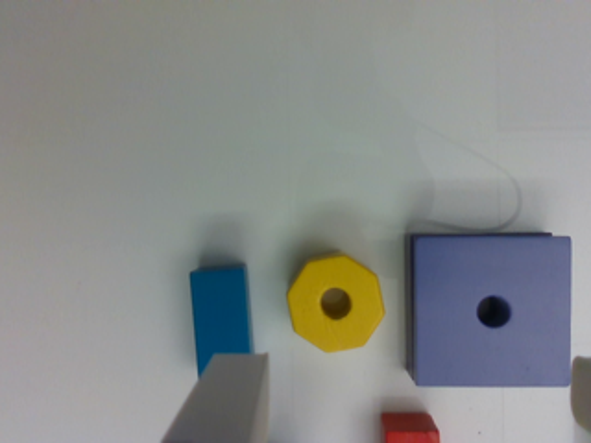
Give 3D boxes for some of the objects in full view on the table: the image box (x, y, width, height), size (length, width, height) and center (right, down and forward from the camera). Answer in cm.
purple square block: [410, 234, 161, 152], [8.1, 7.8, 2.9], [10.2, 4.6, 31.2] cm
yellow octagonal block: [288, 255, 96, 98], [4.9, 4.8, 2.9], [2.2, 4.3, 31.3] cm

